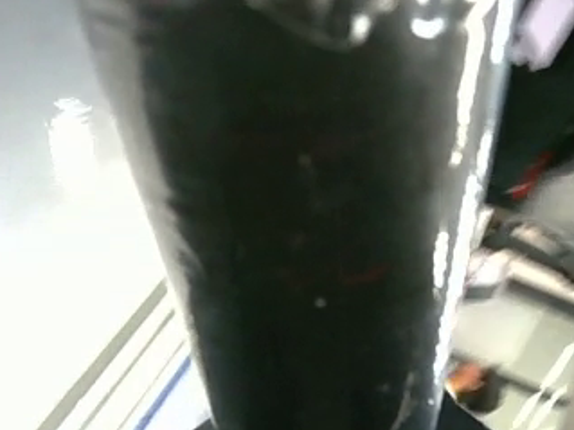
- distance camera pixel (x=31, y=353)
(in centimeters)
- About 21.9 centimeters.
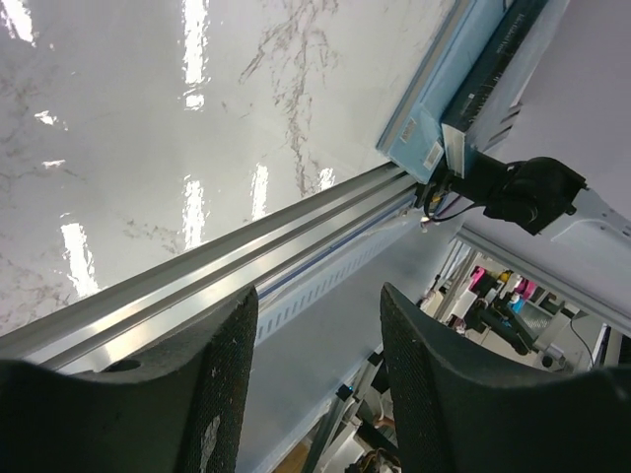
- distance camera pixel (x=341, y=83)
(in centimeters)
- About 24.2 centimeters.
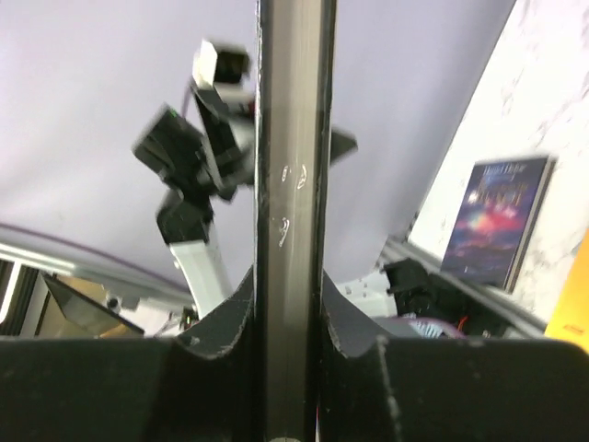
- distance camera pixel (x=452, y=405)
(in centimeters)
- About 3.0 centimeters.
